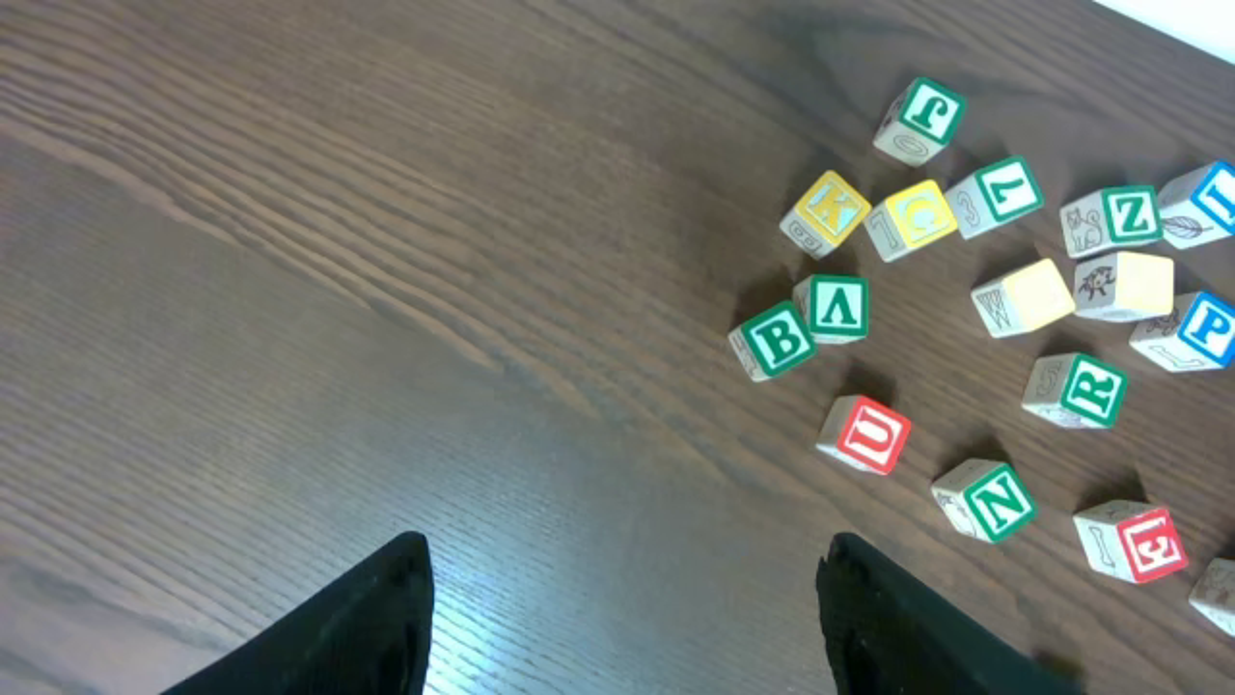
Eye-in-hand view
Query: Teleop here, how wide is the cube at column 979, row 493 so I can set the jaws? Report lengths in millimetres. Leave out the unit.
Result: 39
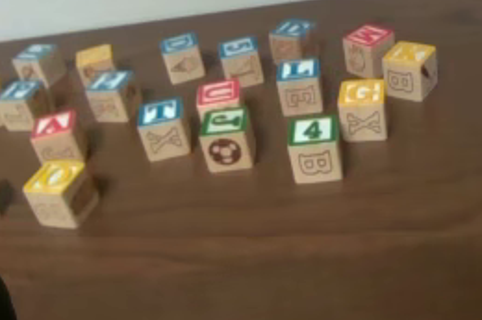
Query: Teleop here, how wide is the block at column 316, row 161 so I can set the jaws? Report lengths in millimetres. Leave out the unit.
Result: 30
